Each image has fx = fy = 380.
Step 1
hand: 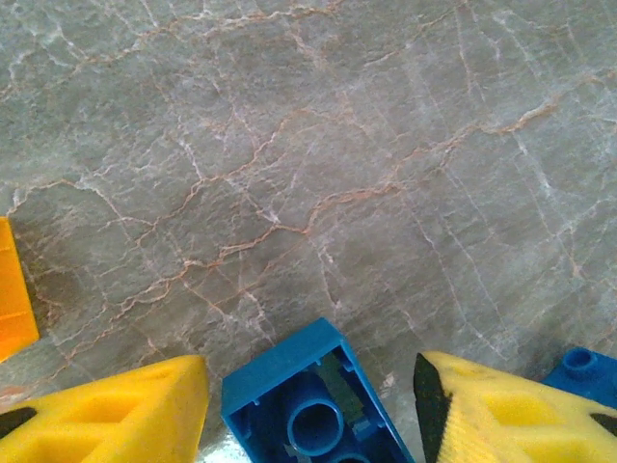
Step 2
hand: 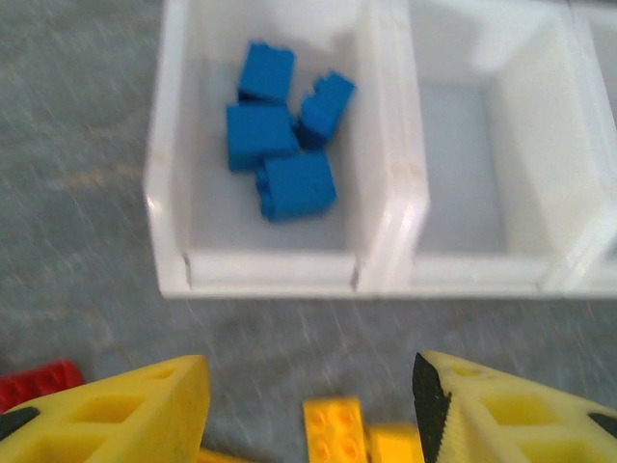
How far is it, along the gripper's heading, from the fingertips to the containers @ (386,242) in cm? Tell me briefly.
I'd say 10.6 centimeters.
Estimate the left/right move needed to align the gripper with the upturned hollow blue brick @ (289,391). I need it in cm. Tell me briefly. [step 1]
Something like 0.4 centimeters left.
